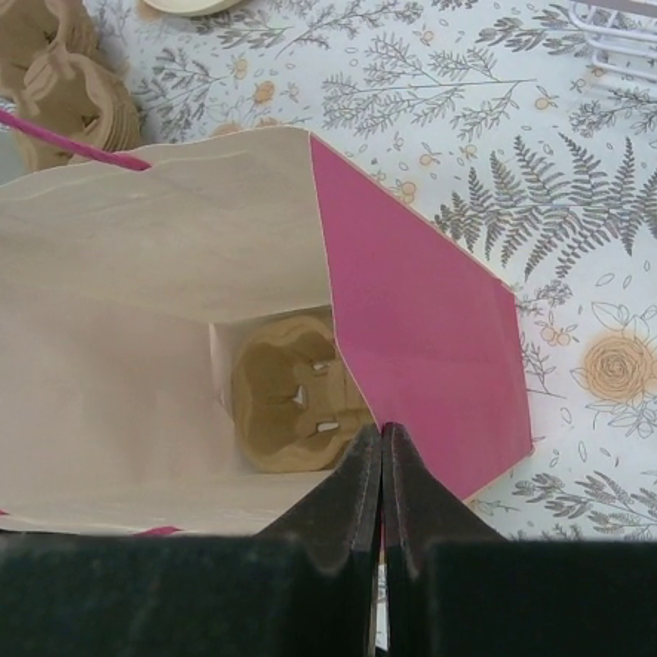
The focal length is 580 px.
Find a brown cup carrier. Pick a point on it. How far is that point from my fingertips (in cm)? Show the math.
Where the fingertips would meet: at (383, 437), depth ~ 14.9 cm
Brown cup carrier: at (297, 407), depth ~ 43.2 cm
Ahead = object depth - fingertip depth = 43.2 - 14.9 = 28.3 cm
Right of the fingertips ~ -6.7 cm
Down from the fingertips ~ 1.4 cm
Total distance = sqrt(ahead**2 + right**2 + down**2) = sqrt(28.3**2 + (-6.7)**2 + 1.4**2) = 29.1 cm
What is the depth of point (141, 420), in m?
0.35
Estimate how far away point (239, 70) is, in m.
0.50
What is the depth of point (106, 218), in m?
0.24
